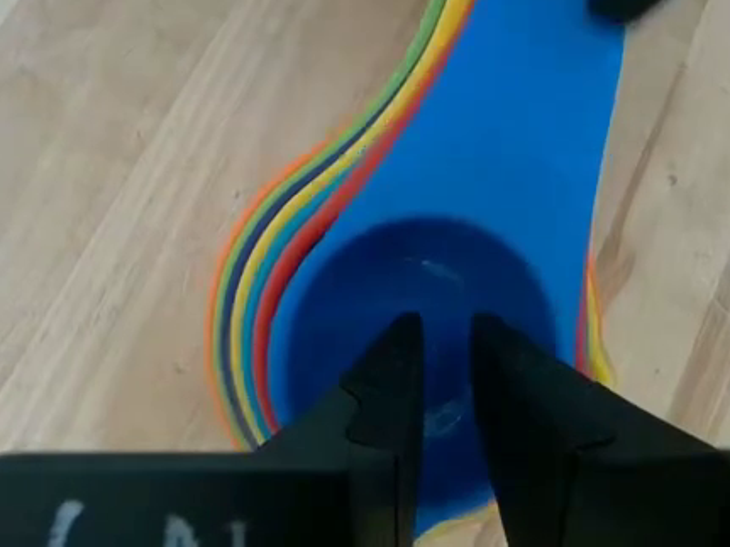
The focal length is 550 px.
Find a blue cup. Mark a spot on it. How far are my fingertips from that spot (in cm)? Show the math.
Where the fingertips would meet: at (448, 343), depth ≈ 11.0 cm
Blue cup: at (436, 300), depth ≈ 10.5 cm
Ahead = object depth - fingertip depth = 10.5 - 11.0 = -0.5 cm
Right of the fingertips ≈ -0.3 cm
Down from the fingertips ≈ -0.9 cm
Total distance = √(ahead² + right² + down²) = √((-0.5)² + (-0.3)² + (-0.9)²) = 1.1 cm
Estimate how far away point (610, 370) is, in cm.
18.2
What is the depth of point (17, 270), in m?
0.144
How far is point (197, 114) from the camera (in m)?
0.158
